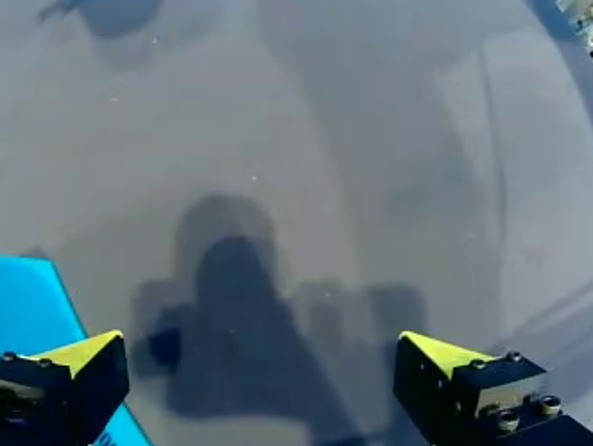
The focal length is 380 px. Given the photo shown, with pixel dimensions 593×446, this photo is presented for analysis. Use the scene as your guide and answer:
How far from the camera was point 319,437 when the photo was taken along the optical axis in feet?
0.852

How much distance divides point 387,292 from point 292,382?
0.318 ft

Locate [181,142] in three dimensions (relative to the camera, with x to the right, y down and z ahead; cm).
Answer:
(-8.5, -6.0, 27.0)

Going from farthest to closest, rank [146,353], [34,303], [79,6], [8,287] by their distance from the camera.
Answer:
[79,6], [146,353], [34,303], [8,287]

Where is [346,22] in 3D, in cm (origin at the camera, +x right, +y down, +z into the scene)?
(4.8, -17.7, 30.2)

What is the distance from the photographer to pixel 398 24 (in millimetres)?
310

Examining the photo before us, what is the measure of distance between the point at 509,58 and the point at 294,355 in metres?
0.354

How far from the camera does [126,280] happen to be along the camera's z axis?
0.253 meters

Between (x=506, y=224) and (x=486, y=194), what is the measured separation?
3.4 cm

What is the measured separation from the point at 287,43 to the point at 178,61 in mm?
92

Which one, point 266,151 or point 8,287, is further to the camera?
point 266,151

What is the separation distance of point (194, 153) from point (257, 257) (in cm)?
9.0

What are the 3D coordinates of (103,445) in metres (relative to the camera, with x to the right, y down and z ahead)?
(-0.114, 0.140, 0.181)

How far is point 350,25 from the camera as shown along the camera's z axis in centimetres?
30.2

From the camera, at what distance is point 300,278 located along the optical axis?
271 millimetres

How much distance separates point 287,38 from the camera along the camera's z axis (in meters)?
0.292

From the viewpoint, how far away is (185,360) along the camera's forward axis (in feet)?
0.830

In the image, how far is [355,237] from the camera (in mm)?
280

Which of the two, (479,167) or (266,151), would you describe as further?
(479,167)

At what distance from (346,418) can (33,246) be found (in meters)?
0.277

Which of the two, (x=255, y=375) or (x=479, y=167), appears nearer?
(x=255, y=375)

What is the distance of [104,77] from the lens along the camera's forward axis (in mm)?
266

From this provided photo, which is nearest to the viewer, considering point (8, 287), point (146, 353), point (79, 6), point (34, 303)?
point (8, 287)
